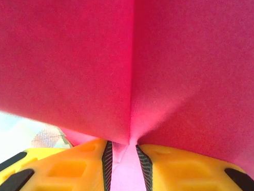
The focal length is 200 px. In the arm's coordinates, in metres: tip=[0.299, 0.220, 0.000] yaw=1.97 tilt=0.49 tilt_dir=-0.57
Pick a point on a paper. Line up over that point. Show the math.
Paper: pixel (133, 34)
Where the gripper would land: (129, 147)
Error right in the image ≈ -0.001 m
Error up in the image ≈ 0.056 m
Image right, in the arm's axes = (cos(yaw), sin(yaw)) = (cos(1.97), sin(1.97)) = (-0.389, 0.921)
Image up, in the arm's axes = (-sin(yaw), cos(yaw)) = (-0.921, -0.389)
Move = error right × image right + error up × image up = -0.001 × (-0.389, 0.921) + 0.056 × (-0.921, -0.389) = (-0.051, -0.023) m
Goal = tip + move = (0.299, 0.220) + (-0.051, -0.023) = (0.248, 0.197) m
Length of the move = √((-0.051)² + (-0.023)²) = 0.056 m
Lined up already (within 0.02 m)? 0.056 ≥ 0.02, so no
